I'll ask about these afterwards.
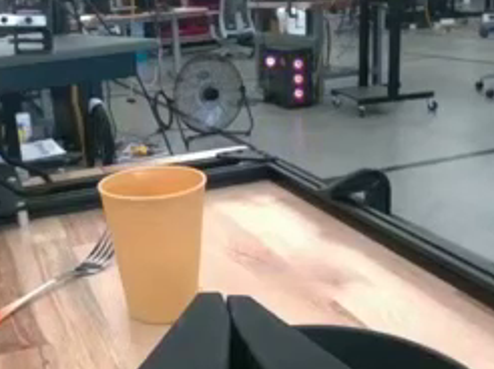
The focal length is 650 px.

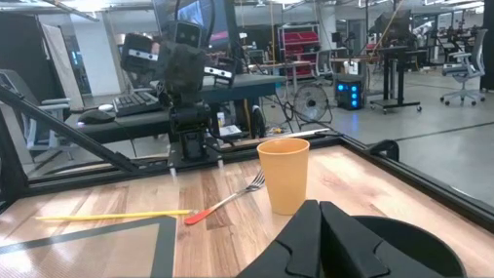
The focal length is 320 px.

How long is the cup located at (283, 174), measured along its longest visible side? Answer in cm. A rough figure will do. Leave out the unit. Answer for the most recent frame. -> 13
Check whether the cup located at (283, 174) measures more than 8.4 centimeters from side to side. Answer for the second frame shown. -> no
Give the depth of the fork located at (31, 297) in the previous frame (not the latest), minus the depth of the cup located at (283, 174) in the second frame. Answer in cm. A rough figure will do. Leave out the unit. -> 9
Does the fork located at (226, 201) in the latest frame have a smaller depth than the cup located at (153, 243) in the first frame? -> no
